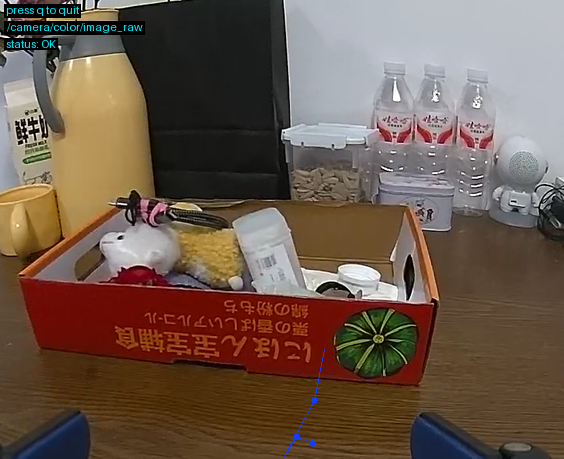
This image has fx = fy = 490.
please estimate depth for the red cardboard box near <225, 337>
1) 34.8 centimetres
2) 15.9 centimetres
1
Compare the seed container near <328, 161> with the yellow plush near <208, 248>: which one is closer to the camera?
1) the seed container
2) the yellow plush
2
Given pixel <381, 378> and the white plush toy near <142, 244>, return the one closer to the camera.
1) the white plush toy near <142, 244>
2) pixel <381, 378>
2
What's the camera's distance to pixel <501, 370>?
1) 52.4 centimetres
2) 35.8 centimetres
2
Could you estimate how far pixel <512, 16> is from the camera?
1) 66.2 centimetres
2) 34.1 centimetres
1
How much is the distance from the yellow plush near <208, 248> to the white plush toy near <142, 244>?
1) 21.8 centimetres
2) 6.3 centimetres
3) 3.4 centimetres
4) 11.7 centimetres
2
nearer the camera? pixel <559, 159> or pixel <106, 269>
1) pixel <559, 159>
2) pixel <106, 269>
2
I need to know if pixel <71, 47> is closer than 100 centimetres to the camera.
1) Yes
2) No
1
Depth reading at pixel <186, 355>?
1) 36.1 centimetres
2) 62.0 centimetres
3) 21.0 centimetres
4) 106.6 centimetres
1
